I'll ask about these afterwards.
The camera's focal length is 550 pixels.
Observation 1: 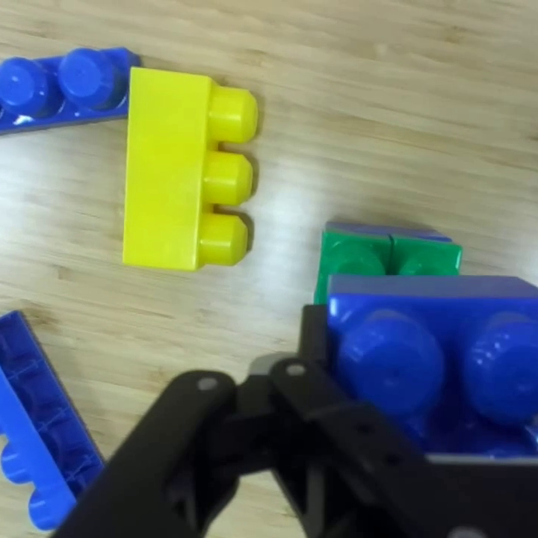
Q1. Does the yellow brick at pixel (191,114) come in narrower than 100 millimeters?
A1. Yes

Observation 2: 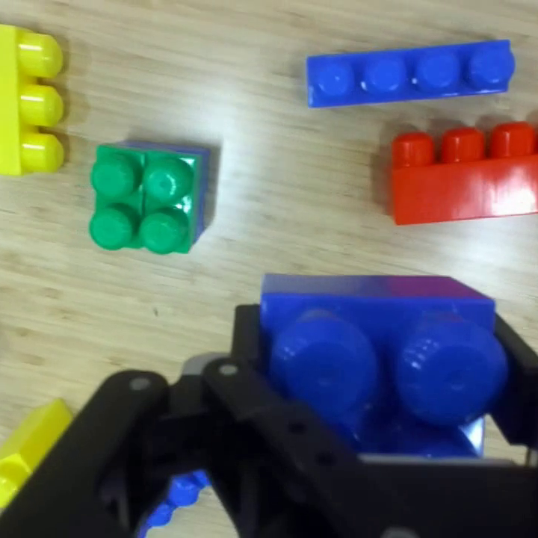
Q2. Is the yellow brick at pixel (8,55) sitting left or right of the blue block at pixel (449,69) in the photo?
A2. Left

